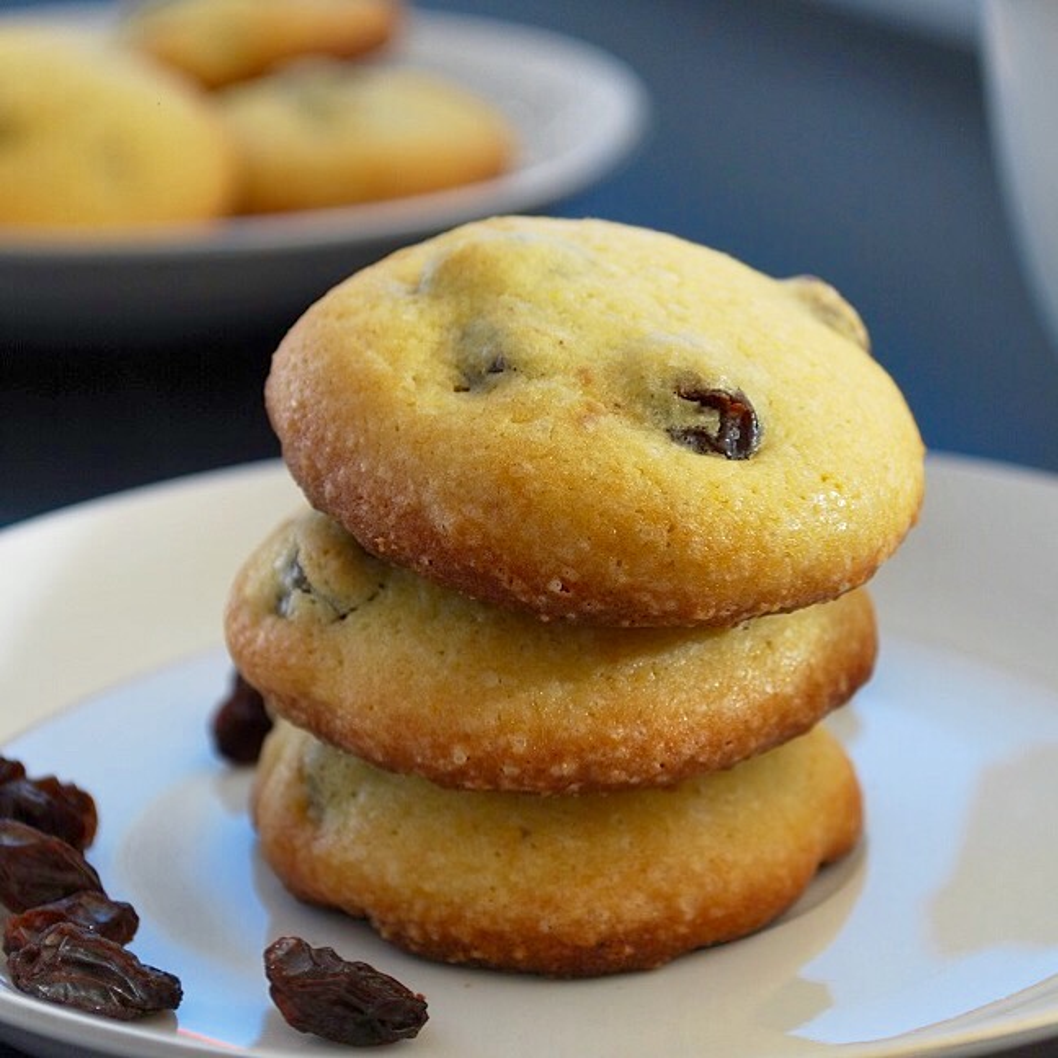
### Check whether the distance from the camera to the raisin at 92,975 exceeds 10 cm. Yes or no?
yes

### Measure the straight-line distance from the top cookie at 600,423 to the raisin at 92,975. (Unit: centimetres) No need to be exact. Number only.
6

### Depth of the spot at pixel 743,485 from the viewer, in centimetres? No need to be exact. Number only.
25

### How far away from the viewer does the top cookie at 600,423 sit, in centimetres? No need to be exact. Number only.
25

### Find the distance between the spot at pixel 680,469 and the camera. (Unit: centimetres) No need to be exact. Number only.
25

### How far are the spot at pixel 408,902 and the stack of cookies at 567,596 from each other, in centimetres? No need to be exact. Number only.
4

